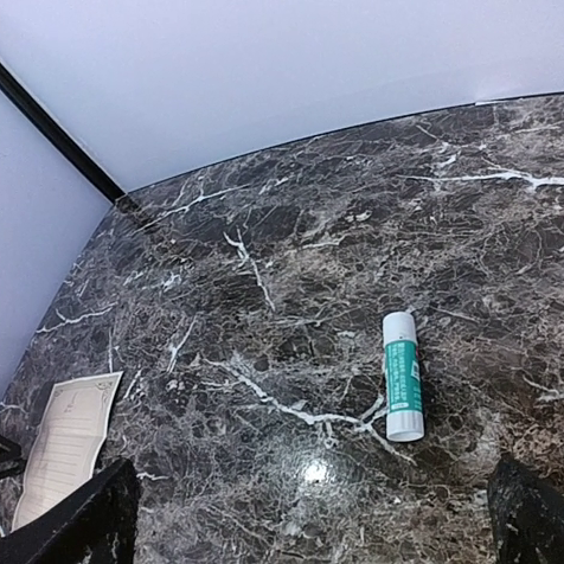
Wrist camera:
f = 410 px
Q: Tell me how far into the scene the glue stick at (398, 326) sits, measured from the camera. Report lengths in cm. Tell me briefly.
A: The distance from the camera to the glue stick at (398, 326) is 28.0 centimetres.
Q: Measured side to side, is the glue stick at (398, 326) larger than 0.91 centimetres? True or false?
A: True
